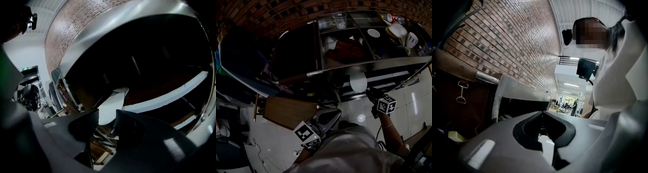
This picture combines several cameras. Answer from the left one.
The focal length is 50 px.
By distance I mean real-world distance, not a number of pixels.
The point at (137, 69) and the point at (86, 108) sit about 521 mm from each other.
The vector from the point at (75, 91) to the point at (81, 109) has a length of 102 mm.
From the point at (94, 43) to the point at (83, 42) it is 39 mm.
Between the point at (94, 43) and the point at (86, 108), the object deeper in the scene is the point at (86, 108).
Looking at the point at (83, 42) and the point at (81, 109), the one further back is the point at (81, 109).
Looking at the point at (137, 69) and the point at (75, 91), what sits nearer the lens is the point at (75, 91).
